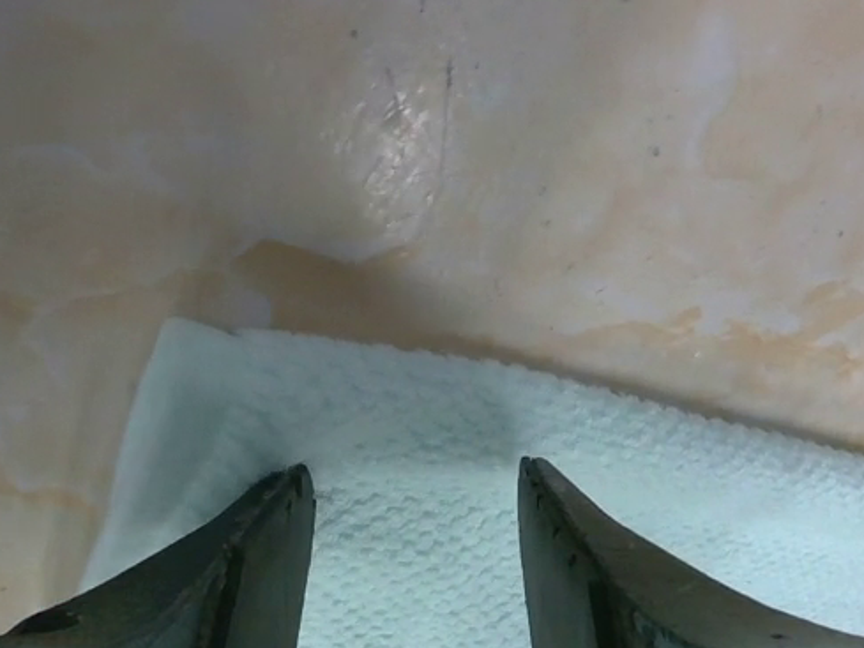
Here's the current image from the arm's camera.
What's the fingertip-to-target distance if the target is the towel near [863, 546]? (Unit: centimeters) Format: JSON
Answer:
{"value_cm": 17.0}
